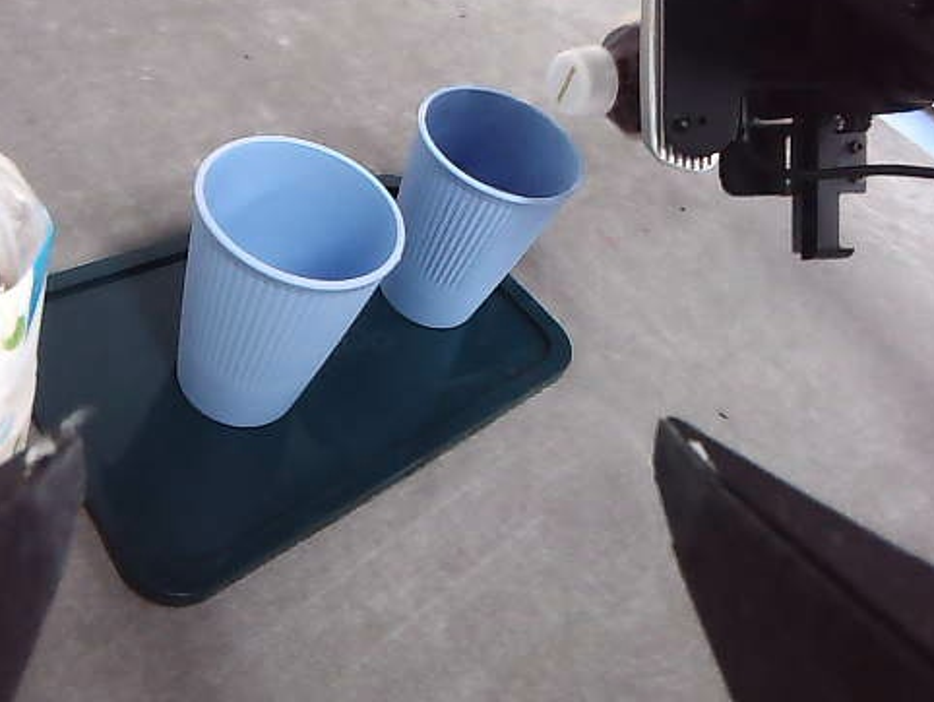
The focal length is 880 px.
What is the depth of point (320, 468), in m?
0.388
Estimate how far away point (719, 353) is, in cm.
54.2
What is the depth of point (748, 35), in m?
0.294
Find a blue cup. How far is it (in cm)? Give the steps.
Location: (497, 167)
Opposite edges: (384, 292), (530, 106)
Apparent span = √((530 − 384)² + (292 − 106)²) = 236 px
Real span ≈ 12.3 cm
Depth = focal length × real span / apparent span = 880 × 12.3 / 236 = 45.9 cm
